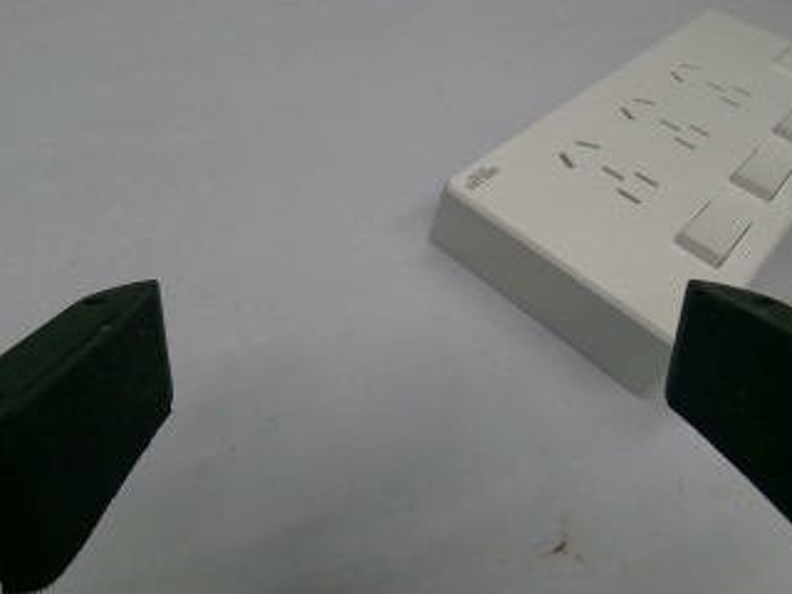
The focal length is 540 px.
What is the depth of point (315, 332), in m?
0.155
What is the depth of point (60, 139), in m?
0.195
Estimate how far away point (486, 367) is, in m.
0.154
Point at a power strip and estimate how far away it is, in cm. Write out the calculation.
Location: (639, 196)
Edge pixels: (575, 99), (773, 248)
Apparent size = sqrt((773 - 575)^2 + (248 - 99)^2) = 248 px
True size ≈ 8.5 cm
Distance from the camera = focal length * true size / apparent size = 540 * 8.5 / 248 = 18.5 cm
